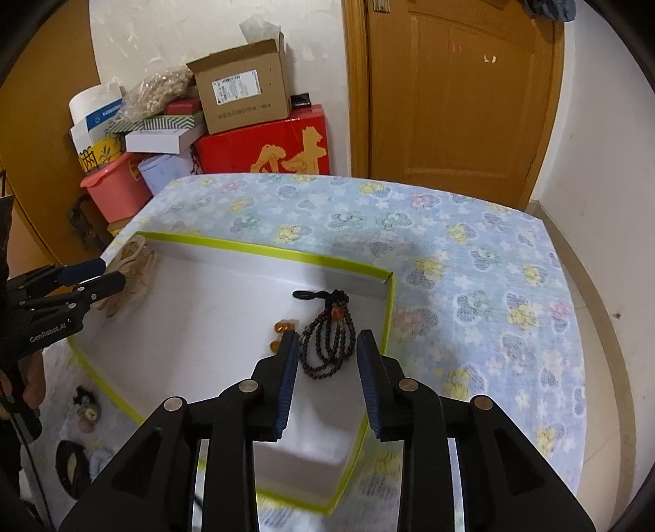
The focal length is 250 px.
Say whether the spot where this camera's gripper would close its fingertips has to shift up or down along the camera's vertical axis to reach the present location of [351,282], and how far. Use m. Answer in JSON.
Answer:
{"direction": "up", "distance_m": 0.031}

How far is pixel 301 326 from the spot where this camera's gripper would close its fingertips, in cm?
5.0

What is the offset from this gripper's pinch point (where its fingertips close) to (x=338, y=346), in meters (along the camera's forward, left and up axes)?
(0.028, -0.007, -0.010)

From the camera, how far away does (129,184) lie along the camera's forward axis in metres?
0.586

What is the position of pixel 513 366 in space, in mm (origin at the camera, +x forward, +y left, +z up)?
(137, -137, -67)

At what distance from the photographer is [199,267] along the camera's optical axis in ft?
0.725

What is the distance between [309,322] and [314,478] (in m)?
0.107

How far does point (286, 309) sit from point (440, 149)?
2.949 feet

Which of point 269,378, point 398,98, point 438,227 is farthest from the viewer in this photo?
point 398,98

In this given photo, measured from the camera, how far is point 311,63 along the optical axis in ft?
1.923

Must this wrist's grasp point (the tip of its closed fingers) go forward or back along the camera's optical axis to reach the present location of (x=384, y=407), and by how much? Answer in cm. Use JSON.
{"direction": "back", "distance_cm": 5.9}

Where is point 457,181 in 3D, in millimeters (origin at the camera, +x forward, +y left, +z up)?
(891, -544, 384)

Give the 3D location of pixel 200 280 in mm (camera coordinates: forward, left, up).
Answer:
(212, 115, -5)

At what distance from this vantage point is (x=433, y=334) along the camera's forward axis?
16.5 cm

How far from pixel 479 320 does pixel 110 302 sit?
327 millimetres

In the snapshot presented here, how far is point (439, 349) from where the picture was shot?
0.515ft

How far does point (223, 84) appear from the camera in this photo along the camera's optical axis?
495 mm

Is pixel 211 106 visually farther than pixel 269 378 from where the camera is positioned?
Yes

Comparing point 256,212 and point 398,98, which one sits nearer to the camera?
point 256,212

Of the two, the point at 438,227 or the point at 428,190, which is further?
the point at 428,190

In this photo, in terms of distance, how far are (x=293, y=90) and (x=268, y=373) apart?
861 mm

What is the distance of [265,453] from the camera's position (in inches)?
4.75

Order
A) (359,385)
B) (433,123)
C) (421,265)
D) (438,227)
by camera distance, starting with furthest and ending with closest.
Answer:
1. (433,123)
2. (438,227)
3. (421,265)
4. (359,385)

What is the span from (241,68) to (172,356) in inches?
27.05

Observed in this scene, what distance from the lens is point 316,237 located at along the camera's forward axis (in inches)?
9.32

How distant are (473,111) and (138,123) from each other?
1.090 m

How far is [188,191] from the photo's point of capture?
1.097ft
